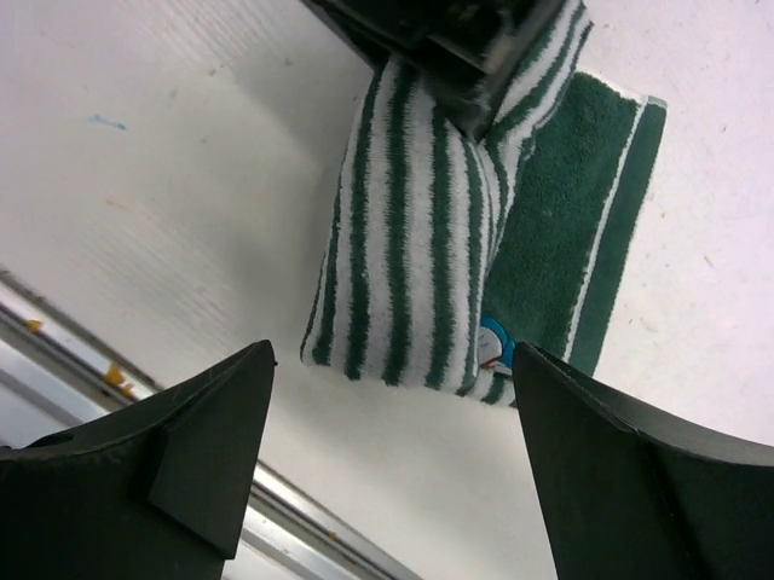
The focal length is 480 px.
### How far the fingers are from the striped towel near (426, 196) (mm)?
about 68 mm

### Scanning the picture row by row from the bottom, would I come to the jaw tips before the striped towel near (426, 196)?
yes

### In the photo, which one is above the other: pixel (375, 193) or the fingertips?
pixel (375, 193)

